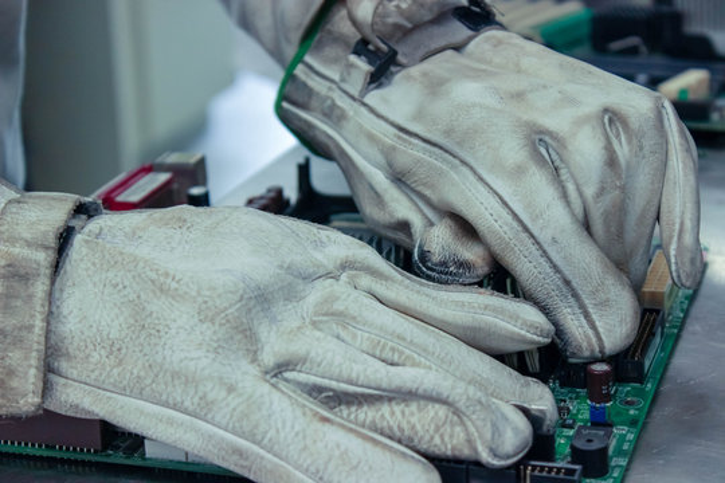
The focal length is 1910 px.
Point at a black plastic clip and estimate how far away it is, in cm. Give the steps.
Pixel: (376, 58)
Opposite edges: (356, 42), (390, 67)
Span in the image = sqrt((390 - 356)**2 + (67 - 42)**2) = 42 px
Actual span ~ 1.8 cm
Distance from the camera = focal length * actual span / span in the image = 1910 * 1.8 / 42 = 81.9 cm
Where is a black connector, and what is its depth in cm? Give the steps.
Pixel: (642, 348)
Opposite edges: (626, 381), (659, 310)
Span in the image = sqrt((659 - 626)**2 + (381 - 310)**2) = 78 px
Actual span ~ 3.0 cm
Distance from the camera = focal length * actual span / span in the image = 1910 * 3.0 / 78 = 73.5 cm
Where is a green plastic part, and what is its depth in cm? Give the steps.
Pixel: (568, 31)
Opposite edges: (544, 40), (591, 22)
Span in the image = sqrt((591 - 544)**2 + (40 - 22)**2) = 50 px
Actual span ~ 3.0 cm
Distance from the camera = focal length * actual span / span in the image = 1910 * 3.0 / 50 = 114.6 cm
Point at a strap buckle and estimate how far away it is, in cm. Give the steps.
Pixel: (475, 16)
Opposite edges: (453, 12), (500, 24)
Span in the image = sqrt((500 - 453)**2 + (24 - 12)**2) = 49 px
Actual span ~ 2.1 cm
Distance from the camera = focal length * actual span / span in the image = 1910 * 2.1 / 49 = 81.9 cm
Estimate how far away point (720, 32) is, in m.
1.173
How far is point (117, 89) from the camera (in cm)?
138.4
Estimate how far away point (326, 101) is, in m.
0.827
